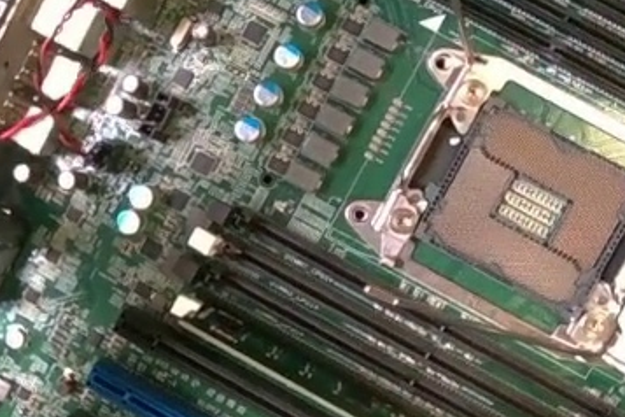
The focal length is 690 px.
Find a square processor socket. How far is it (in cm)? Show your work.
Position in the image: (534, 209)
Edges: (450, 166), (614, 249)
Apparent size = √((614 − 450)² + (249 − 166)²) = 184 px
Physical size ≈ 5.9 cm
Distance from the camera = focal length × physical size ÷ apparent size = 690 × 5.9 ÷ 184 = 22.1 cm
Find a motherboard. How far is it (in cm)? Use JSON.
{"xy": [554, 240], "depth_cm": 22.1}
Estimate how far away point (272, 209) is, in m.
0.229
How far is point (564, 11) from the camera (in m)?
0.216
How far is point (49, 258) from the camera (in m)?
0.235
